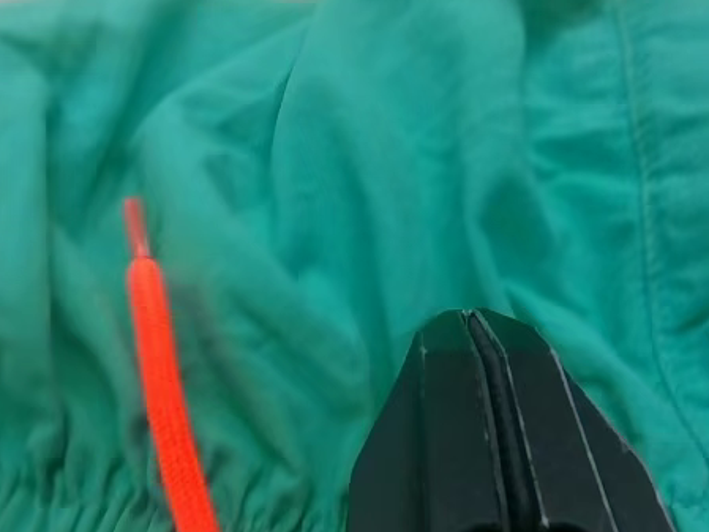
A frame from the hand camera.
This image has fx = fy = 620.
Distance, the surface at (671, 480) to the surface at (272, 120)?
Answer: Approx. 93 mm.
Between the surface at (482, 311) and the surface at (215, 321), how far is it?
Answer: Approx. 40 mm.
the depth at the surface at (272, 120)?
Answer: Approx. 123 mm.
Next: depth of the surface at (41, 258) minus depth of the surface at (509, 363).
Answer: Approx. 30 mm.
